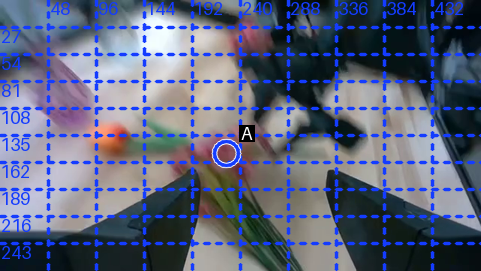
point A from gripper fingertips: 6.0 in
